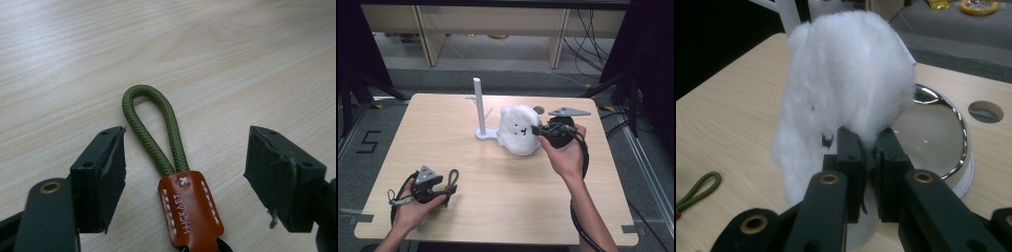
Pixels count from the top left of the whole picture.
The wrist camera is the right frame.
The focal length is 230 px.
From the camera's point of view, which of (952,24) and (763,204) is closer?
(763,204)

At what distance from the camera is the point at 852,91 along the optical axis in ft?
0.311

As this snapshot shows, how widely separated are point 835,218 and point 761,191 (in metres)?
0.290

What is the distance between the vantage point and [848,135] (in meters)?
0.096

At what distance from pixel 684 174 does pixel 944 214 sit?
1.324 feet

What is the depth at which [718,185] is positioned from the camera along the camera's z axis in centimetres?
32.7

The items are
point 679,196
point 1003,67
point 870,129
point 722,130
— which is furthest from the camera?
point 1003,67

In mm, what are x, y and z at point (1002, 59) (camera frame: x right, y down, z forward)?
(980, -411, 1405)

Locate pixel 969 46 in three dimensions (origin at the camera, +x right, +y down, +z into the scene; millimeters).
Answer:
(843, -533, 1533)

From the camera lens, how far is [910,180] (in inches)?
2.75

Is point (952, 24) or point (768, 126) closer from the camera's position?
point (768, 126)

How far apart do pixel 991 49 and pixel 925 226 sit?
1.781 meters

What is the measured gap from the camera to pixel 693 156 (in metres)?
0.369

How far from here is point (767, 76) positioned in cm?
49.2

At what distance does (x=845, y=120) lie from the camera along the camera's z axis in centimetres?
10.3

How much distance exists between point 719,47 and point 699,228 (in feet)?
2.643

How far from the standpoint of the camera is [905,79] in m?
0.100
